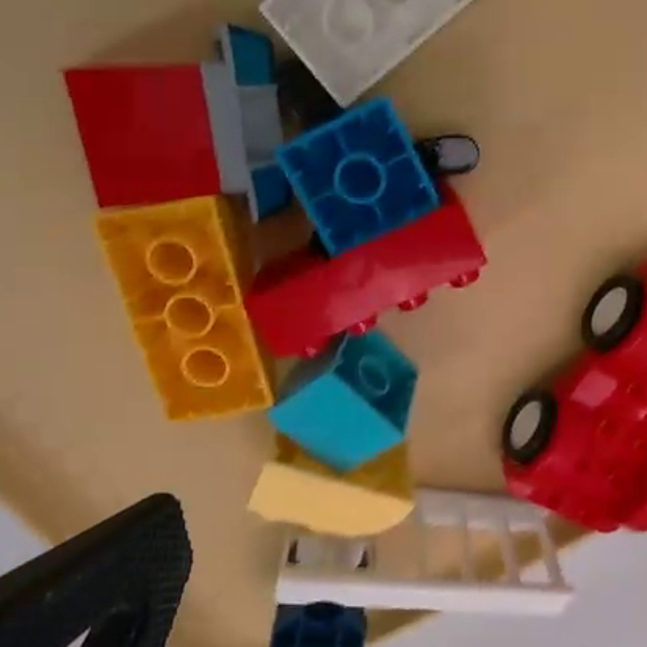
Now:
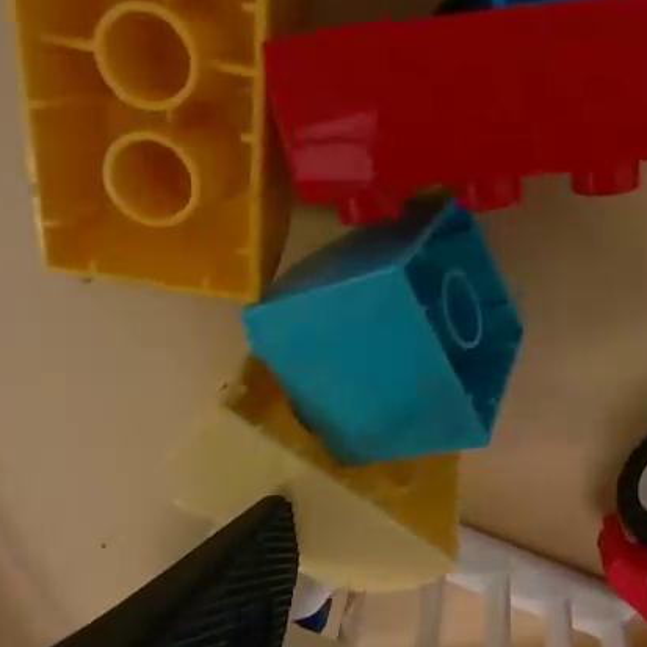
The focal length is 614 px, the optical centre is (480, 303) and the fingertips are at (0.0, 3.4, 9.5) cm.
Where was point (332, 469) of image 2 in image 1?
[335, 476]
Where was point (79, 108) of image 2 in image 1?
[165, 346]
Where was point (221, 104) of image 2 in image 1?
[227, 322]
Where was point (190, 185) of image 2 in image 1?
[224, 363]
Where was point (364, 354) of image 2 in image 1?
[334, 415]
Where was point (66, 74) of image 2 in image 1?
[155, 333]
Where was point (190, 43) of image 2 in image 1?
[206, 304]
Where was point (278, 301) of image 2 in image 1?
[282, 403]
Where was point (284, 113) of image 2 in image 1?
[259, 326]
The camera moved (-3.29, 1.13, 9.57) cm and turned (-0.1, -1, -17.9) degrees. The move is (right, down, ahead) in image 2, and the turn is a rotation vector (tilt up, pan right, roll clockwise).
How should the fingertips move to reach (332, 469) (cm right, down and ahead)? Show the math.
Match in image 1: (335, 476)
Lens distortion: small
Corrected for the turn = (335, 476) rotated by (0.1, 1, 17.9) degrees = (300, 423)
Shift in y = 423 - 469 = -46 px
Pixels from centre = 423 - 303 = 120 px
Depth = (focal length * move down - pixels from centre * move ahead) / shift = (614 * 1.13 - 120 * 9.57) / (-46) = (693.82 - 1148.4) / (-46) = -454.58 / (-46) = 9.9 cm
Right of the camera = (x - centre x) * depth / focal length = (332 - 480) * 9.9 / 614 = -2.4 cm
Down from the camera = (y - centre y) * depth / focal length = (469 - 303) * 9.9 / 614 = 2.7 cm
From the fingertips = (right, down, depth) - fingertips = (-2.4, 2.7, 9.9) - (0.0, 3.4, 9.5) = (-2.4, -0.7, 0.4) cm
Would closing now pinch that exact spot? maybe
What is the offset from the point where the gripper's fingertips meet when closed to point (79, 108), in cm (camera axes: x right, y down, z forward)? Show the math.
Match in image 1: (165, 346)
Lens distortion: small
Corrected for the turn = (165, 346) rotated by (0.1, 1, 17.9) degrees = (180, 248)
Shift in y = 248 - 108 = 140 px
Pixels from centre = 248 - 303 = -55 px
Depth = (focal length * move down - pixels from centre * move ahead) / shift = (614 * 1.13 - (-55) * 9.57) / 140 = (693.82 - (-526.35)) / 140 = 1220.17 / 140 = 8.7 cm
Right of the camera = (x - centre x) * depth / focal length = (79 - 480) * 8.7 / 614 = -5.7 cm
Down from the camera = (y - centre y) * depth / focal length = (108 - 303) * 8.7 / 614 = -2.8 cm
From the fingertips = (right, down, depth) - fingertips = (-5.7, -2.8, 8.7) - (0.0, 3.4, 9.5) = (-5.7, -6.2, -0.8) cm
Would closing now pinch that exact spot? no
